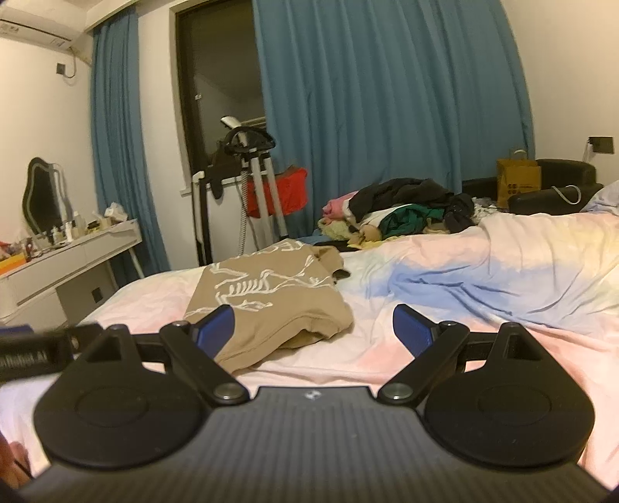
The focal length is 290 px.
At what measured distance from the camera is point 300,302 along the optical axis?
1.354ft

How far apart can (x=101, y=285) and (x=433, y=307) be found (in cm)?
210.6

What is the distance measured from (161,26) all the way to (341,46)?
4.690 feet

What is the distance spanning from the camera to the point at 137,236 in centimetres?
168.8

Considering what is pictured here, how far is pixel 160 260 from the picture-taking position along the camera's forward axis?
1.94m

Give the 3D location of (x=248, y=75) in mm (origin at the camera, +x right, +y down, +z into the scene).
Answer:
(-453, -1143, 1701)

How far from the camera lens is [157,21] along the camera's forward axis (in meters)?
1.48

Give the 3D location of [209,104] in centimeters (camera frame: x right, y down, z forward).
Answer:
(-74.6, -97.6, 177.9)

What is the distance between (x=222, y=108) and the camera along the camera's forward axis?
5.844ft

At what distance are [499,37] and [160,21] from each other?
243.1 centimetres

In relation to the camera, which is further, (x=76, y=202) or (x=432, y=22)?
(x=76, y=202)

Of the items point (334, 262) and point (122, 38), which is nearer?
point (334, 262)

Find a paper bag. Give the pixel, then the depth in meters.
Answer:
[518,182], 1.211 meters

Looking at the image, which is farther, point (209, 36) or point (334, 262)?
point (209, 36)

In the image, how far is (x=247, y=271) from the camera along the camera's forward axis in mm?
534

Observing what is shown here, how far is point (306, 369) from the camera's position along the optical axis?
0.31 m

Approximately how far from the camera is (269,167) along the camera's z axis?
127.3cm

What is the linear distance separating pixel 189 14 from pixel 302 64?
1190mm
